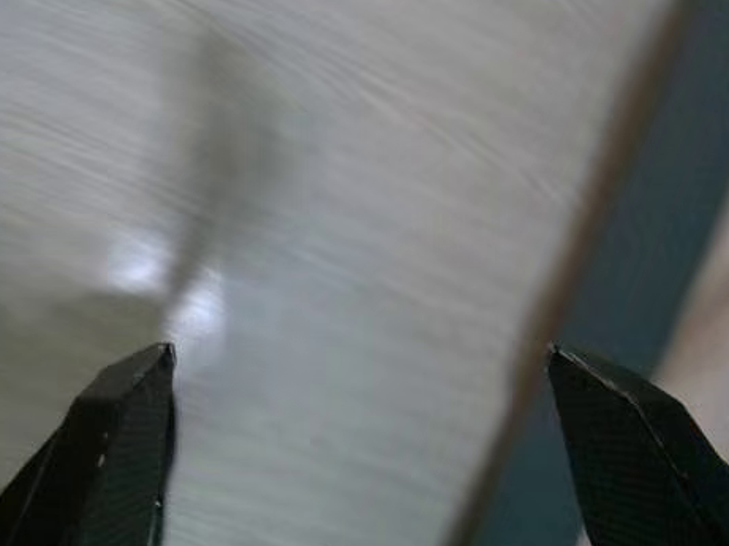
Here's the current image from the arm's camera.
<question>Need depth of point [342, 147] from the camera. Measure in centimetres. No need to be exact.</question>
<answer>64 centimetres</answer>
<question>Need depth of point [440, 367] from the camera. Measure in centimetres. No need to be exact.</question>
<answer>67 centimetres</answer>
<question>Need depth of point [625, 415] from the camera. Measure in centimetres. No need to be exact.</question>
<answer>9 centimetres</answer>
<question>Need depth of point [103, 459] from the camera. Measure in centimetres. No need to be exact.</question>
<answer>7 centimetres</answer>
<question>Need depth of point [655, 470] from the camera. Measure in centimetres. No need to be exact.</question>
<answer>8 centimetres</answer>
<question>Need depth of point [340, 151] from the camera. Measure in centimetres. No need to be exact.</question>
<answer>64 centimetres</answer>
